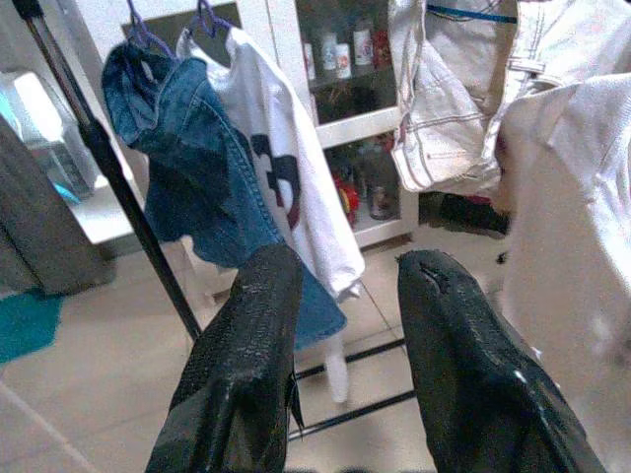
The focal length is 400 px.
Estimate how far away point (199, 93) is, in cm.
40.7
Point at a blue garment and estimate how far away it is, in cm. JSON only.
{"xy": [168, 115], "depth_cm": 40.6}
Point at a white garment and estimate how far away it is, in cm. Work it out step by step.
Position in the image: (263, 108)
Endpoints: (230, 63), (358, 284)
Apparent span = √((358 - 230)² + (284 - 63)²) = 255 px
True span ≈ 30.0 cm
Depth = focal length × true span / apparent span = 400 × 30.0 / 255 = 47.1 cm
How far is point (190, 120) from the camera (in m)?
0.415
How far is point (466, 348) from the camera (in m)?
0.063
